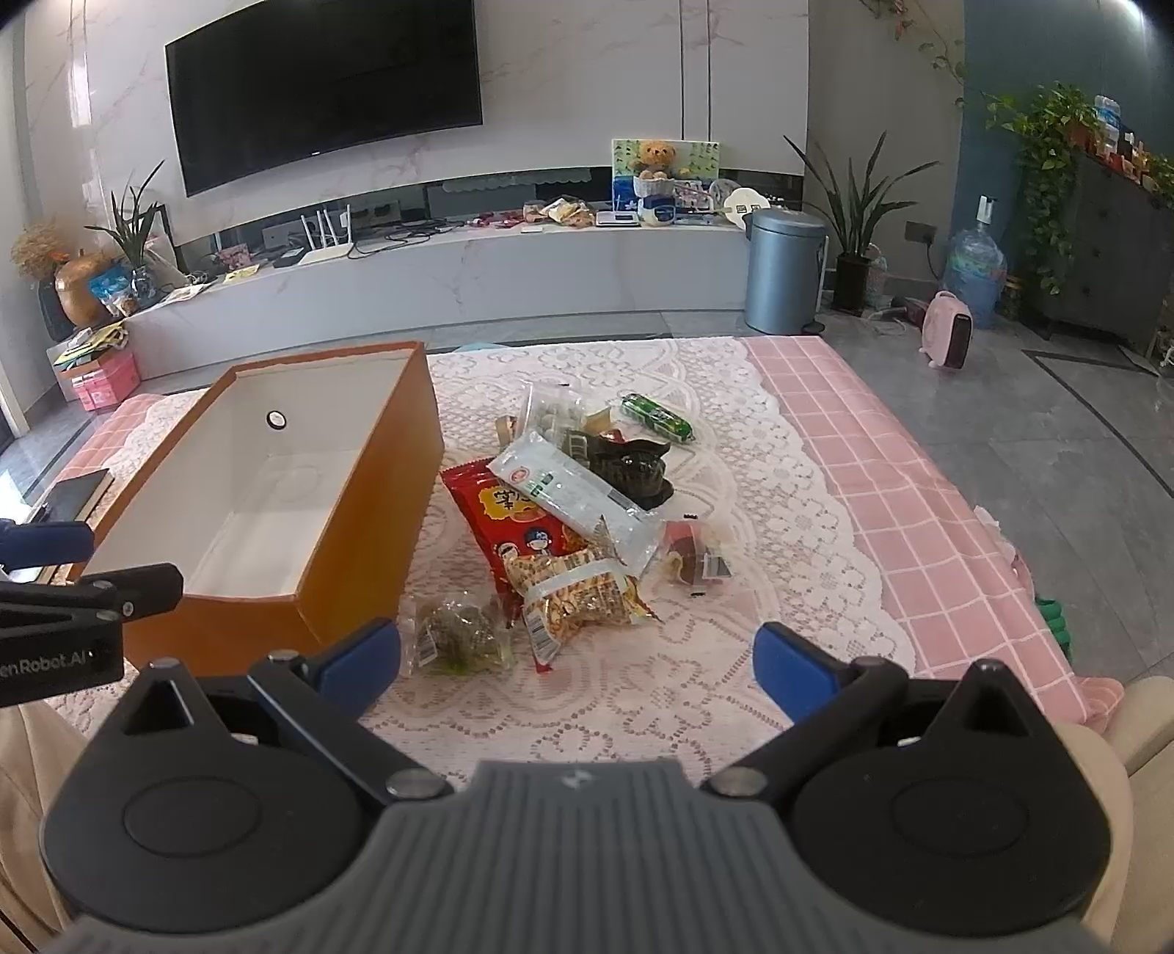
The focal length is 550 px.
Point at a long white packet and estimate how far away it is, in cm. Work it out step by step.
Pixel: (573, 492)
Edge pixels: (508, 446), (654, 554)
Span in the image = √((654 - 508)² + (554 - 446)²) = 182 px
Physical span ≈ 13.8 cm
Depth = focal length × physical span / span in the image = 550 × 13.8 / 182 = 41.7 cm
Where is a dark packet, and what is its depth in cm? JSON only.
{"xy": [630, 461], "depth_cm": 42.4}
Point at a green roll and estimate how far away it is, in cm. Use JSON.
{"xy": [656, 418], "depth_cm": 52.8}
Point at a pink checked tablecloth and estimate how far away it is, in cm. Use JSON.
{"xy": [916, 529], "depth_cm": 41.6}
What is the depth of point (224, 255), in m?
1.782
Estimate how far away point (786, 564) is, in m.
0.398
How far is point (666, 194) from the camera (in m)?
1.671
